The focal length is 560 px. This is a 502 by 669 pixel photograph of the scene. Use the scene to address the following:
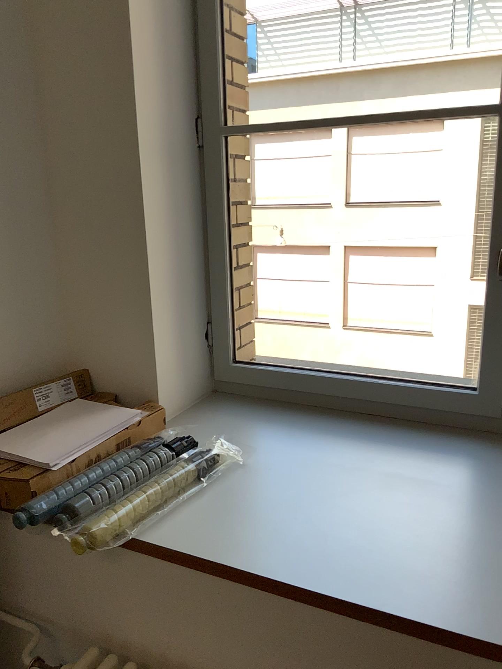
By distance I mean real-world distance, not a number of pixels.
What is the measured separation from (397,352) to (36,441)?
1359 millimetres

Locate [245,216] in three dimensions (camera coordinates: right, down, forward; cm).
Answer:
(-1, -38, 190)

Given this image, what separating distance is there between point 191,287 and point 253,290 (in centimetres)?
44

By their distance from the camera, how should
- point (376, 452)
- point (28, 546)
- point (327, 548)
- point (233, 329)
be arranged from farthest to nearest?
1. point (233, 329)
2. point (376, 452)
3. point (28, 546)
4. point (327, 548)

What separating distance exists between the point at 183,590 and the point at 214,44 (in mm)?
1367

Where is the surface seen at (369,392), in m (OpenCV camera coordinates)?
(0.33, 0.18, 1.56)

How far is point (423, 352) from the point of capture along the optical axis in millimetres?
2023

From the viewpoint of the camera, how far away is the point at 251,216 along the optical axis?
2988mm

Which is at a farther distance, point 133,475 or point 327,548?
point 133,475

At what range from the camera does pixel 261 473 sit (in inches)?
50.1

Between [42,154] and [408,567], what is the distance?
1316 millimetres

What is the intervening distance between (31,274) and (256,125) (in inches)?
28.4

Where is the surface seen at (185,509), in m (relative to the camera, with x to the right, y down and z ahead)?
(-0.13, 0.37, 1.13)

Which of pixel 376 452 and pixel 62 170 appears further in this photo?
pixel 62 170

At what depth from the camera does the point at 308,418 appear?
5.21 feet

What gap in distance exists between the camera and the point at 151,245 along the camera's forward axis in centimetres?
147

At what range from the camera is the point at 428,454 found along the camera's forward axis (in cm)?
136

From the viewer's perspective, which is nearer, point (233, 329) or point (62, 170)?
point (62, 170)

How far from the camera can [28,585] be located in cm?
125

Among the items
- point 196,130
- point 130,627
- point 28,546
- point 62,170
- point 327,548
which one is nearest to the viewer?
point 327,548

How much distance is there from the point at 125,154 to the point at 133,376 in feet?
1.95

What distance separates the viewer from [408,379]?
158 centimetres

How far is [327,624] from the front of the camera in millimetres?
917
